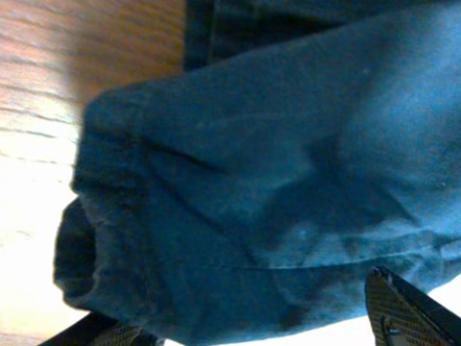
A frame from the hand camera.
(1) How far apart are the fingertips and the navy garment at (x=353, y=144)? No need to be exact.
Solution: Estimated at 7 centimeters.
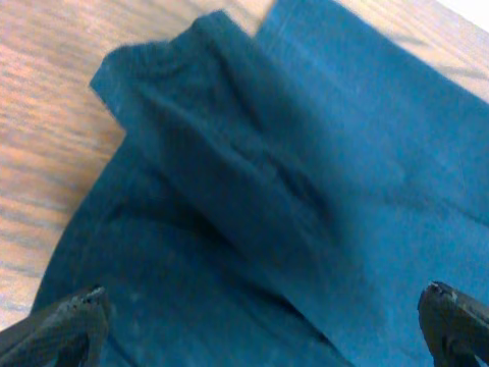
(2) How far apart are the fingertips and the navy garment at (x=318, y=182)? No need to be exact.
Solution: Estimated at 13 centimeters.
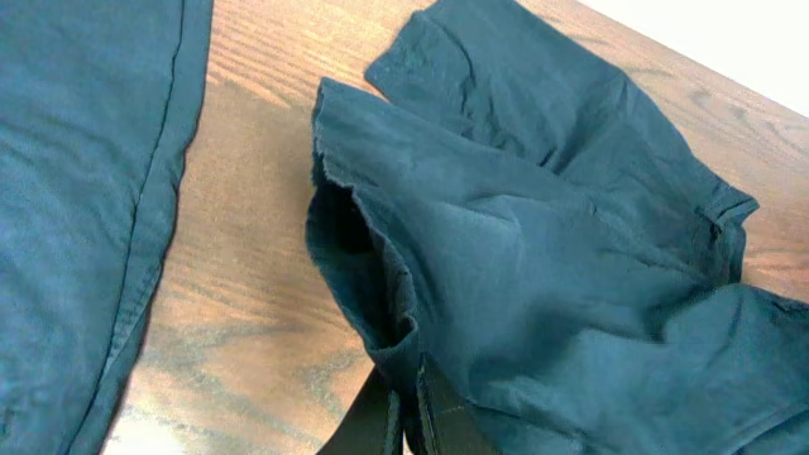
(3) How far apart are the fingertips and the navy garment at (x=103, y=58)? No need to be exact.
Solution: Estimated at 36 centimeters.
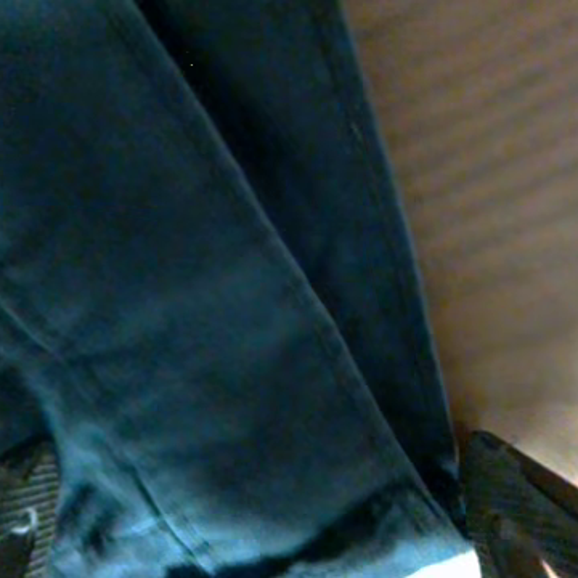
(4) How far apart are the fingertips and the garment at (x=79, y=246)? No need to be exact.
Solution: Estimated at 5 centimeters.
